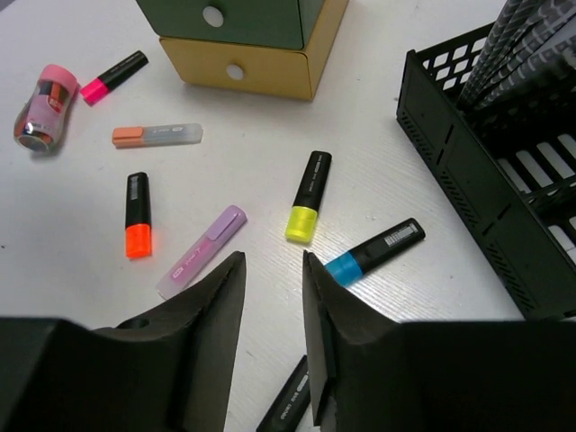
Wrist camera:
### To pick up the orange pen near 139,220, how wide is it across (centimetres)?
2.6 cm

### What's your best estimate of how long the pink marker near 229,222 is (centimetres)?
11.9 cm

### For my lab report, what is the width of the pink marker near 229,222 (centimetres)?
2.4 cm

### Pick the nearer of the pink cap near 52,72 and the pink marker near 229,222.
the pink marker

### camera to the blue highlighter near 361,260 distance pls
Answer in centimetres.
33.0 cm

